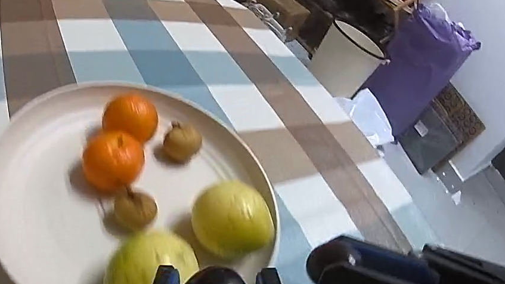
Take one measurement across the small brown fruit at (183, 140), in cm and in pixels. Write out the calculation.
True span ≈ 2.8 cm
Endpoints: (172, 159), (192, 126)
Span in pixels = √((192 − 172)² + (159 − 126)²) = 39 px
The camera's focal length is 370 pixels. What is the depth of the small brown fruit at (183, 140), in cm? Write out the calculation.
Depth = focal length × true span ÷ span in pixels = 370 × 2.8 ÷ 39 = 26.6 cm
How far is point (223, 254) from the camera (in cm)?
22.4
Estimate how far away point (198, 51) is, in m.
0.405
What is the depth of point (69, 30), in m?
0.341
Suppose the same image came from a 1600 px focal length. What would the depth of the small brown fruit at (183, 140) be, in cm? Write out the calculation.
Depth = focal length × true span ÷ span in pixels = 1600 × 2.8 ÷ 39 = 114.9 cm
